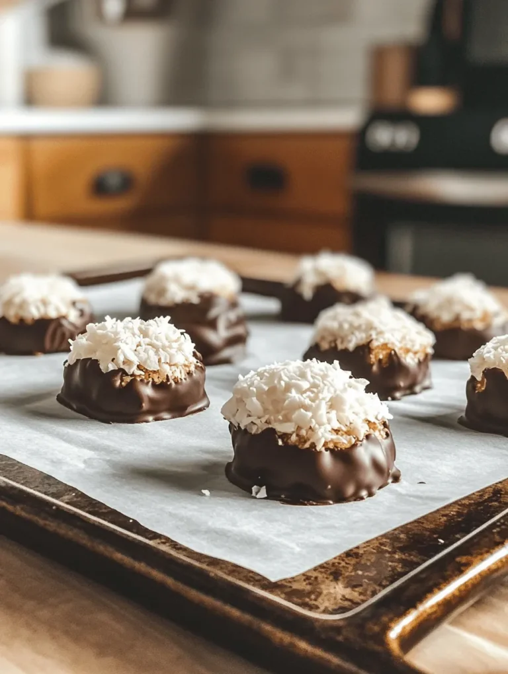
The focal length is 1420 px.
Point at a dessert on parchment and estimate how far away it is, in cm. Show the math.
Position in the image: (308, 435)
Edge pixels: (222, 410), (393, 458)
Size in pixels = √((393 - 222)² + (458 - 410)²) = 178 px
True size ≈ 5.4 cm
Distance = focal length · true size / size in pixels = 1420 · 5.4 / 178 = 43.1 cm
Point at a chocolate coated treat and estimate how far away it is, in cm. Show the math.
Position in the image: (311, 468)
Edge pixels: (227, 464), (399, 472)
Size in pixels = √((399 - 227)² + (472 - 464)²) = 172 px
True size ≈ 5.1 cm
Distance = focal length · true size / size in pixels = 1420 · 5.1 / 172 = 42.1 cm
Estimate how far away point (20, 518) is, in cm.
39.4
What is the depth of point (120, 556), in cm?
37.0
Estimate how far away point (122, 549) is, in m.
0.373
